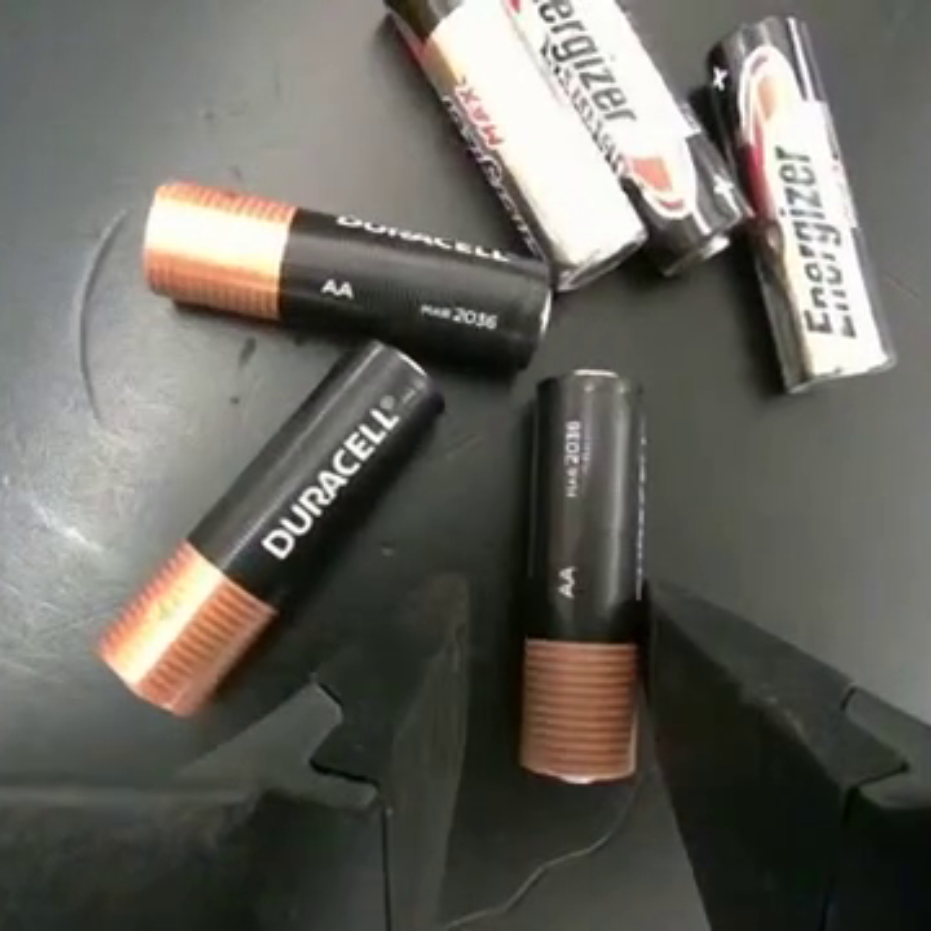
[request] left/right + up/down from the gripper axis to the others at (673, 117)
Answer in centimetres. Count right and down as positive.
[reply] (1.8, -6.2)
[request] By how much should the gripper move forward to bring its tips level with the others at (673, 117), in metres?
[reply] 0.029
